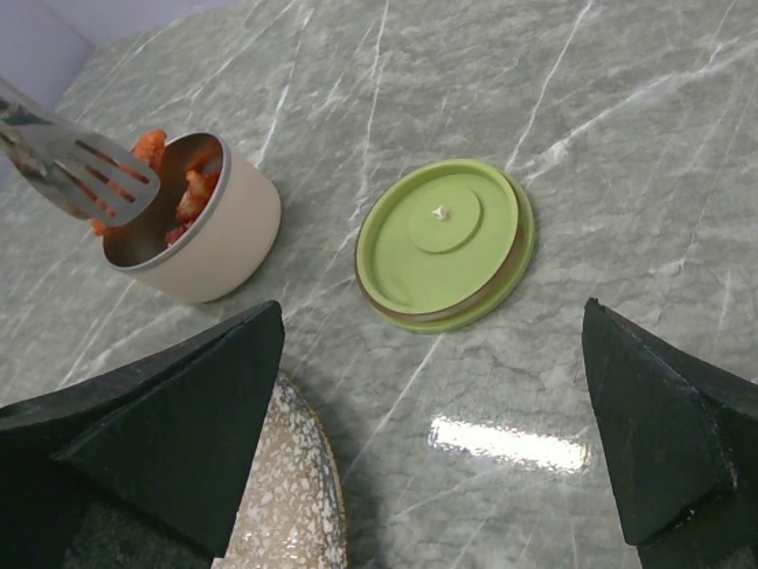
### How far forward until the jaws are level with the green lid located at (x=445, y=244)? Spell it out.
twelve centimetres

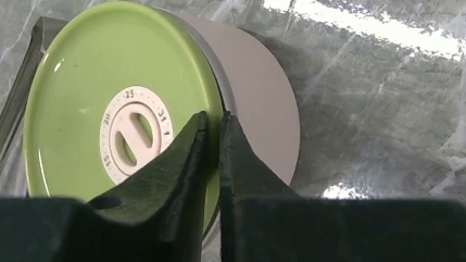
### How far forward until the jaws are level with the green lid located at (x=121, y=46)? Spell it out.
four centimetres

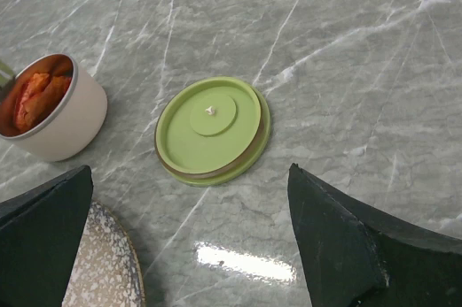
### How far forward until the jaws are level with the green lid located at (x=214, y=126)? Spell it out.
thirteen centimetres

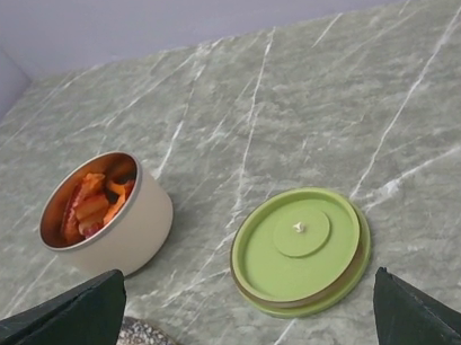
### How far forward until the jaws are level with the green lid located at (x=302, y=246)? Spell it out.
thirteen centimetres

